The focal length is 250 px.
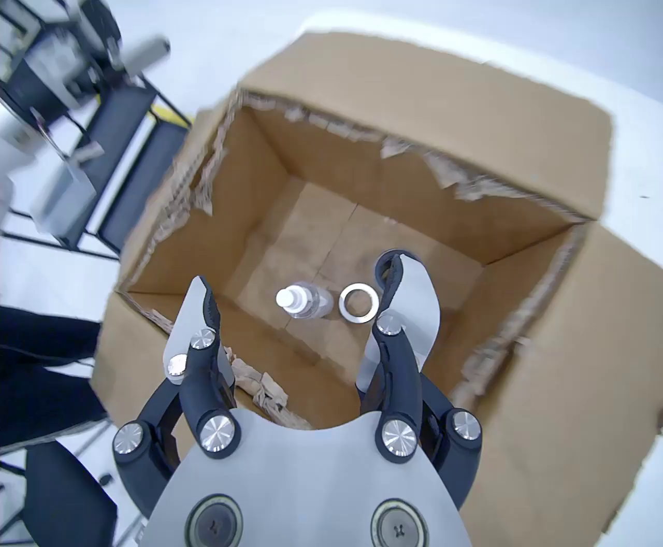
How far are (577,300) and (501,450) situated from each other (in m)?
0.102

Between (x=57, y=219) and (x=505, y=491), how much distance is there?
53.61 inches

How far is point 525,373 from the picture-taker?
0.141 metres

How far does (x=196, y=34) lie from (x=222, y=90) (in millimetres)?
568

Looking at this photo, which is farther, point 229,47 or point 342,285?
point 229,47

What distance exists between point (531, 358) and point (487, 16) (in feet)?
5.311

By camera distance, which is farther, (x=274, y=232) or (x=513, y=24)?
(x=513, y=24)

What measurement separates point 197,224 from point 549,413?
0.322 m

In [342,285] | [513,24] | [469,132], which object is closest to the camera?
[469,132]

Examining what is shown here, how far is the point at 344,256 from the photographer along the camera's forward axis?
1.096 ft

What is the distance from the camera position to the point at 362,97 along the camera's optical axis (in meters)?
0.197

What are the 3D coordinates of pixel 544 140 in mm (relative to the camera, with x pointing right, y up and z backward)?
(158, 87, -158)

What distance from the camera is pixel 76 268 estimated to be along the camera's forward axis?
1428 millimetres

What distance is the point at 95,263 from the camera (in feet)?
4.589

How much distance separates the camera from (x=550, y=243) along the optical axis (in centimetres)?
16.8

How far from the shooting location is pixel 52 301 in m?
1.437

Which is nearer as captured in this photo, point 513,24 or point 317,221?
point 317,221

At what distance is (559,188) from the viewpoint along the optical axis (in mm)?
148

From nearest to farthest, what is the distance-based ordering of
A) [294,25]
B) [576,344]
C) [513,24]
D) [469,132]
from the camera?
[576,344]
[469,132]
[513,24]
[294,25]

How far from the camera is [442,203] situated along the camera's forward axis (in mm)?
223

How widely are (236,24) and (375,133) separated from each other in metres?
1.911

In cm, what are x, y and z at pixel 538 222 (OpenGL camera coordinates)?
(16.0, 3.1, -16.9)

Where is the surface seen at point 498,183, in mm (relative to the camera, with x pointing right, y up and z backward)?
(125, 57, -164)
